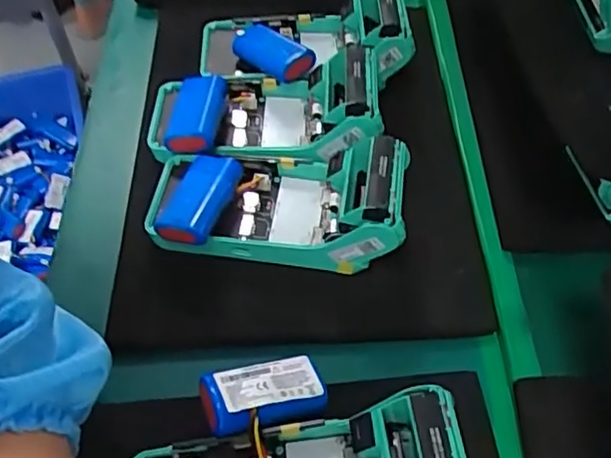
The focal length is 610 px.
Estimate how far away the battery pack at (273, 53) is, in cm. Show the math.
Edge pixels: (235, 34), (308, 72)
True size ≈ 6.6 cm
Apparent size = √((308 − 235)² + (72 − 34)²) = 82 px
Distance from the camera = focal length × true size ÷ apparent size = 610 × 6.6 ÷ 82 = 49.1 cm
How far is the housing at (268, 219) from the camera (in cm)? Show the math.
Edge pixels: (149, 206), (403, 204)
True size ≈ 17.1 cm
Apparent size = √((403 − 149)² + (206 − 204)²) = 254 px
Distance from the camera = focal length × true size ÷ apparent size = 610 × 17.1 ÷ 254 = 41.1 cm
